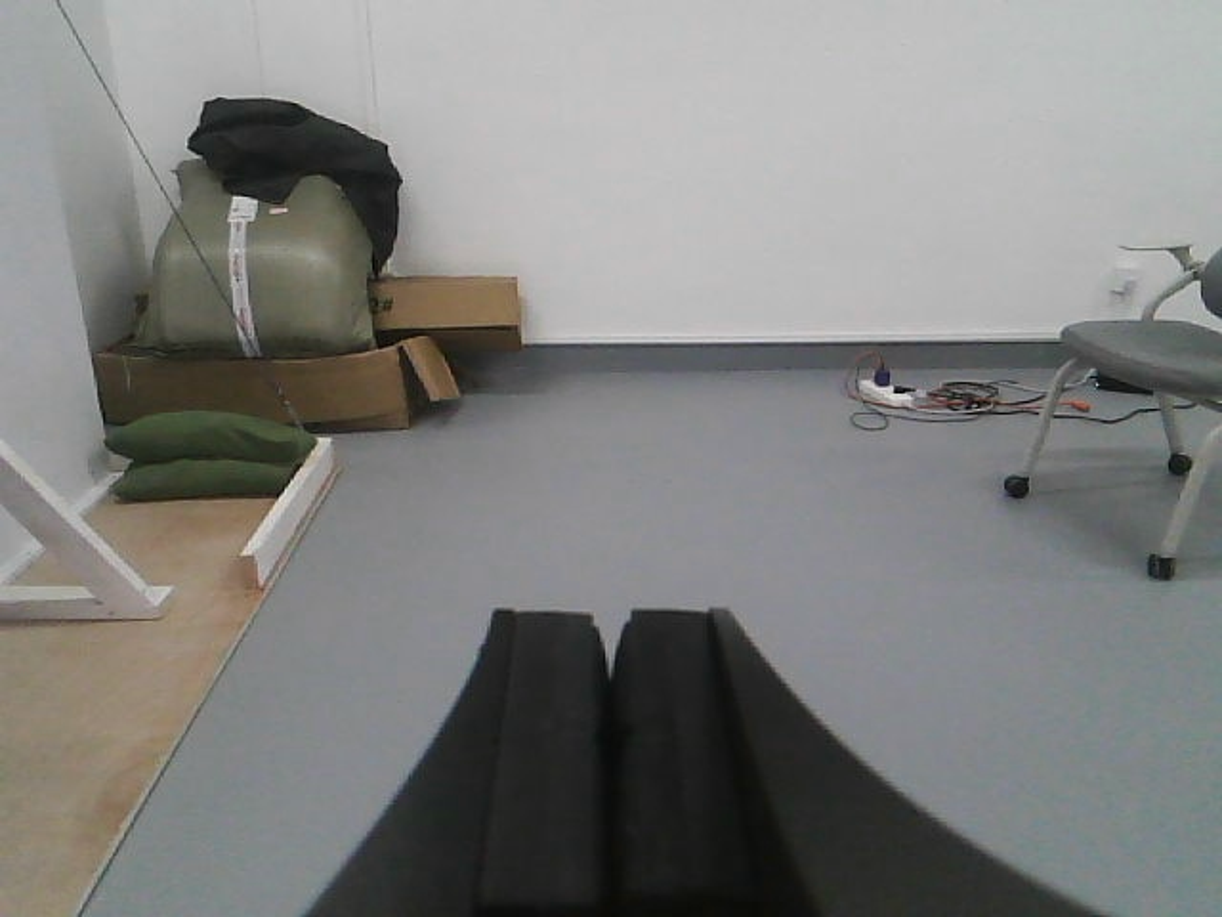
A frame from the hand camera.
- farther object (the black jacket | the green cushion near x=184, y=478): black jacket
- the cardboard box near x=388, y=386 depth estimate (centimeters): 273
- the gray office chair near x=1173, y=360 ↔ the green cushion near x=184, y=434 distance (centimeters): 222
